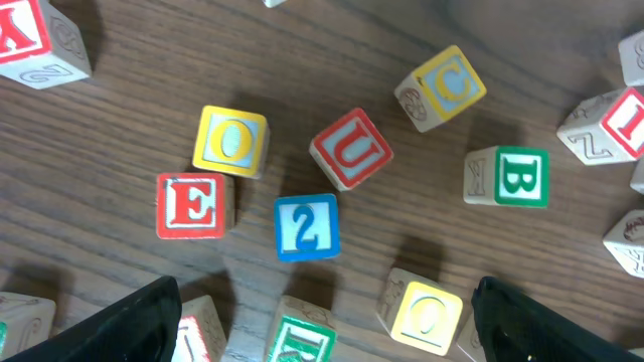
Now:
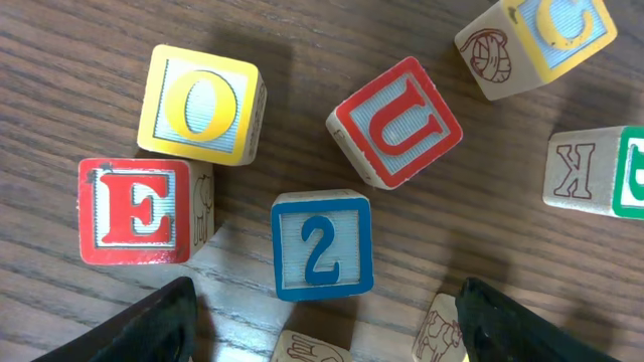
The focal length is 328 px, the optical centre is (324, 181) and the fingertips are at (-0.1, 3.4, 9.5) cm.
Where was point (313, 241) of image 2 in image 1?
[300, 222]
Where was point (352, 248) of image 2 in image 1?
[326, 227]
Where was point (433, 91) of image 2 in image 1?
[372, 127]
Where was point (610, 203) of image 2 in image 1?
[493, 196]
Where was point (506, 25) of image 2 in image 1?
[417, 87]
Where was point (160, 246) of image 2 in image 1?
[205, 227]
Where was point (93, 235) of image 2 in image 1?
[164, 221]
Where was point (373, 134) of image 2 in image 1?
[336, 155]
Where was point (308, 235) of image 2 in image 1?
[297, 219]
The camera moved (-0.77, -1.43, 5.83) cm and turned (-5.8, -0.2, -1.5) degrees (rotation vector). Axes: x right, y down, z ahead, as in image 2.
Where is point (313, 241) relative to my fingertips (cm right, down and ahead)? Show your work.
Match in image 1: (300, 222)
Lens distortion: small
With the camera's turn undone = (300, 222) rotated by (5.8, 0.2, 1.5) degrees = (301, 188)
Shift in y = 188 - 241 = -53 px
Pixels from centre = 188 - 181 = 7 px
Depth = (focal length × move down - pixels from centre × move ahead) / shift = (328 × (-1.43) - 7 × 5.83) / (-53) = (-469.04 - 40.81) / (-53) = -509.85 / (-53) = 9.6 cm
Right of the camera = (x - centre x) × depth / focal length = (313 - 324) × 9.6 / 328 = -0.3 cm
Down from the camera = (y - centre y) × depth / focal length = (241 - 181) × 9.6 / 328 = 1.8 cm
Offset = (right, down, depth) - fingertips = (-0.3, 1.8, 9.6) - (-0.1, 3.4, 9.5) = (-0.2, -1.6, 0.1) cm
Between the fingers? maybe
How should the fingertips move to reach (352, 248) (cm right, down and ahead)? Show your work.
Match in image 1: (326, 227)
Lens distortion: small
With the camera's turn undone = (326, 227) rotated by (5.8, 0.2, 1.5) degrees = (326, 194)
Shift in y = 194 - 248 = -54 px
Pixels from centre = 194 - 181 = 13 px
Depth = (focal length × move down - pixels from centre × move ahead) / shift = (328 × (-1.43) - 13 × 5.83) / (-54) = (-469.04 - 75.79) / (-54) = -544.83 / (-54) = 10.1 cm
Right of the camera = (x - centre x) × depth / focal length = (352 - 324) × 10.1 / 328 = 0.9 cm
Down from the camera = (y - centre y) × depth / focal length = (248 - 181) × 10.1 / 328 = 2.1 cm
Offset = (right, down, depth) - fingertips = (0.9, 2.1, 10.1) - (-0.1, 3.4, 9.5) = (1.0, -1.3, 0.6) cm
Between the fingers? maybe
